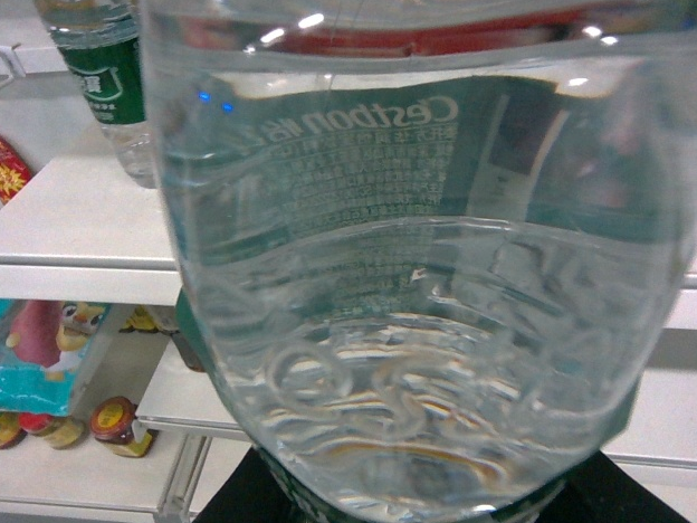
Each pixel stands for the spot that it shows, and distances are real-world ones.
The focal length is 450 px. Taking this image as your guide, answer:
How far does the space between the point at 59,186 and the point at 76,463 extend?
1.950 feet

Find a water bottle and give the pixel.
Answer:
[406, 274]

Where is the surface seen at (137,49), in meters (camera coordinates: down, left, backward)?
(-0.143, 0.142, -0.305)

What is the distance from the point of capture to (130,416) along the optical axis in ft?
2.312

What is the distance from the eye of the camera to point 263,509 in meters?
0.069

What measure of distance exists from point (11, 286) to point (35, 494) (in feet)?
1.955

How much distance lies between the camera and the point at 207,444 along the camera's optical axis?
2.516ft

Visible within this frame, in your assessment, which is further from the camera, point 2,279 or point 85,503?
point 85,503

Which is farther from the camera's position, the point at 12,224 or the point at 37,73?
the point at 37,73

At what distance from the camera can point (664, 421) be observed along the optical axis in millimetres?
490

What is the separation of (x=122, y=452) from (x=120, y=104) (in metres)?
0.634

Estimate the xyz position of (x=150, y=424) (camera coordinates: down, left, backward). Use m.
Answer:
(0.207, 0.252, -0.563)

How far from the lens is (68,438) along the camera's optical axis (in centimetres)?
76.6

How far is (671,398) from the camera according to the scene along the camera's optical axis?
0.507 m

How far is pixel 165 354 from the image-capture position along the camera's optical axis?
61.7 cm

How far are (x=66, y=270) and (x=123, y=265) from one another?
0.144ft

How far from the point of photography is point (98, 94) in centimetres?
31.9

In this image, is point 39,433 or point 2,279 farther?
point 39,433
